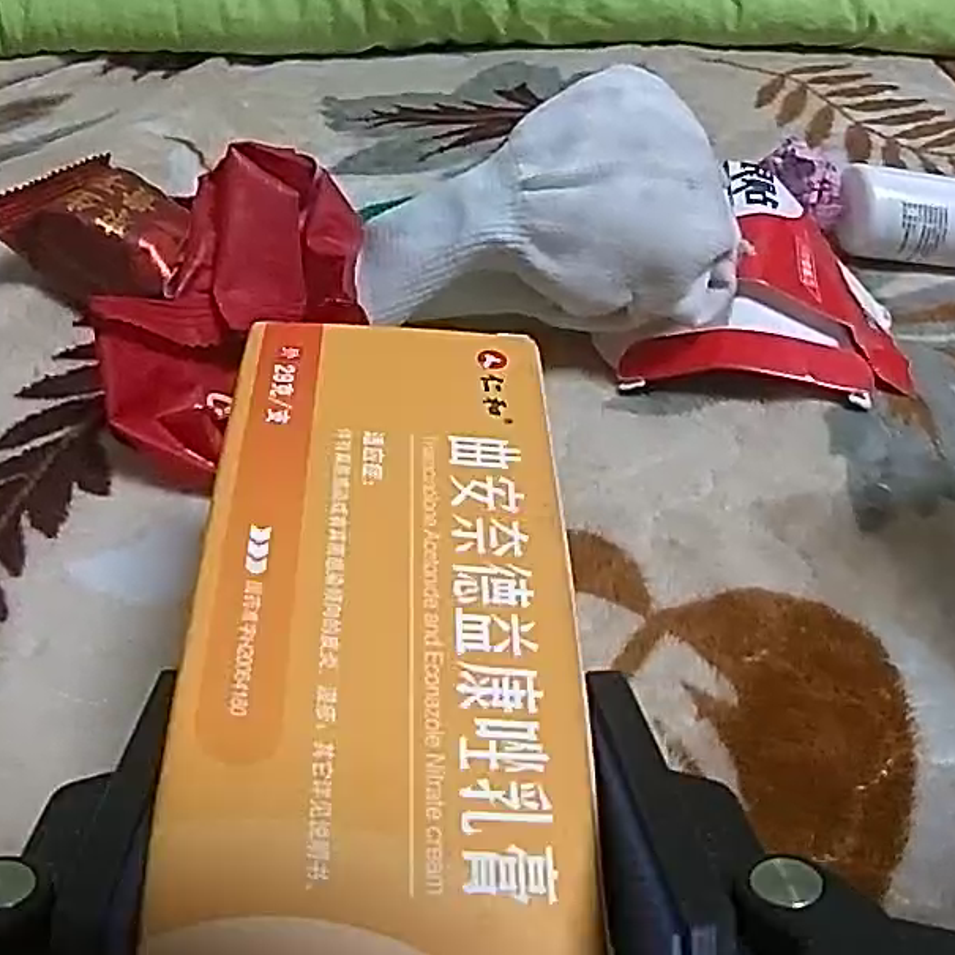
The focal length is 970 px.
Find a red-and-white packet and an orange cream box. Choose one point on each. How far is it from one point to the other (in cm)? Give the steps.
Red-and-white packet: pixel (780, 329), depth ~ 22.7 cm
Orange cream box: pixel (379, 659), depth ~ 10.3 cm
Offset in the image plane ~ 11.1 cm
Depth offset = 22.7 - 10.3 = 12.4 cm
Total distance = sqrt(offset in the image plane**2 + depth offset**2) = sqrt(11.1**2 + 12.4**2) = 16.6 cm
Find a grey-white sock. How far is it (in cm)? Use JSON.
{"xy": [575, 201], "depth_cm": 20.7}
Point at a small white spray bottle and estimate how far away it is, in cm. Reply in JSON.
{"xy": [940, 218], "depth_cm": 26.1}
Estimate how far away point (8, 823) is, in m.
0.14
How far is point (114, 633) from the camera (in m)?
0.17
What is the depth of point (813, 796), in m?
0.14
